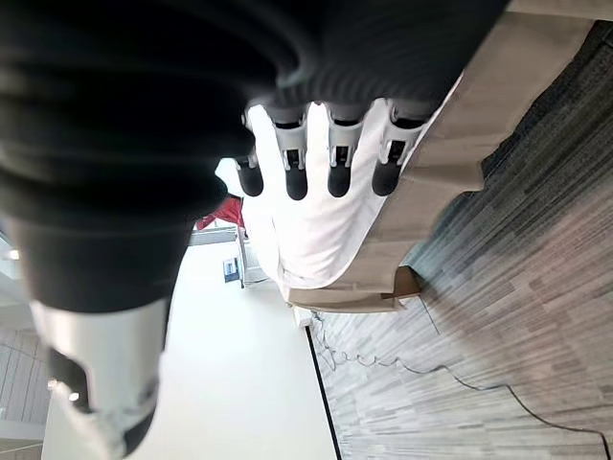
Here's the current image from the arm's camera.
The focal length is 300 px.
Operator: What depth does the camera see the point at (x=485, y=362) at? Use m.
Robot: Somewhere near 0.910 metres.
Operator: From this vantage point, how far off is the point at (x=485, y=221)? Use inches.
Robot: Roughly 32.9 inches.
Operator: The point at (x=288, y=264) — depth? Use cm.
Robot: Looks like 75.3 centimetres.
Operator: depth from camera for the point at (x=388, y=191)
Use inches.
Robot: It's about 6.4 inches away.
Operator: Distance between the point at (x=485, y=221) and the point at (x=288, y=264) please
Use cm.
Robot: About 55.6 centimetres apart.
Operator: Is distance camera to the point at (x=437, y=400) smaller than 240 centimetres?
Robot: yep
